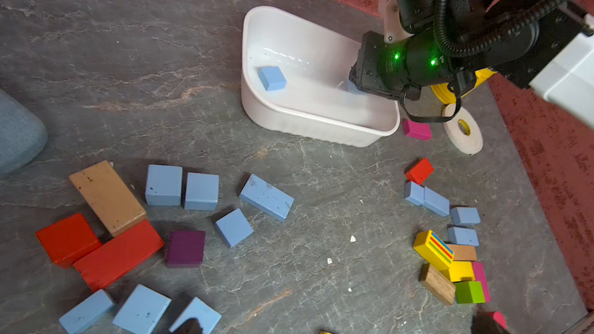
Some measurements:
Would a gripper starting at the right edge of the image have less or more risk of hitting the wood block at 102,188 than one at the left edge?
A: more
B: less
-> B
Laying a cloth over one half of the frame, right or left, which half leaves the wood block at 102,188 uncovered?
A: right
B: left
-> A
